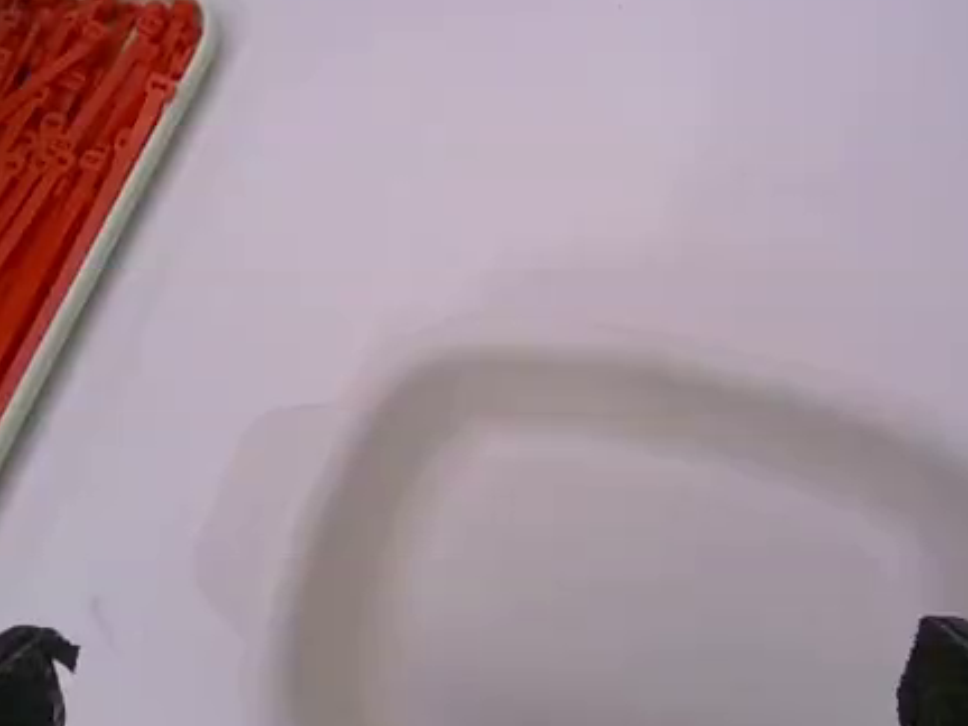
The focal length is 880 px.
- Please say if the dish located at [659, 568] is on the left or right of the tool.
- Right, no doubt.
- Forward distance along the gripper's pointing direction, fingertips to the dish located at [659, 568]?
- The dish located at [659, 568]: 13.3 cm.
